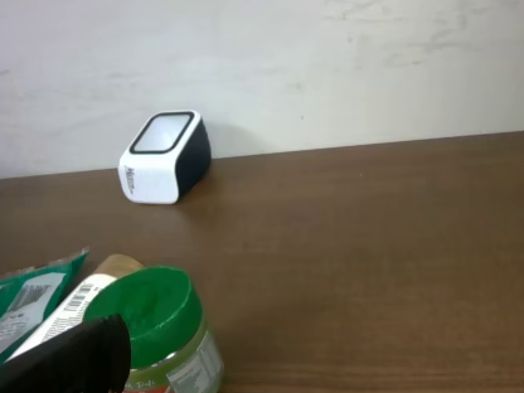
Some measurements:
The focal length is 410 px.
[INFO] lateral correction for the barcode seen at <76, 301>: Left
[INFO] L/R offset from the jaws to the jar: 8.4 cm left
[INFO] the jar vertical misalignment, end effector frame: 12.2 cm down
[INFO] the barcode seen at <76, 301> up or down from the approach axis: Down
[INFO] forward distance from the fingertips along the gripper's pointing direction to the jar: 10.5 cm
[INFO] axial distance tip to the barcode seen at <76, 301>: 18.1 cm
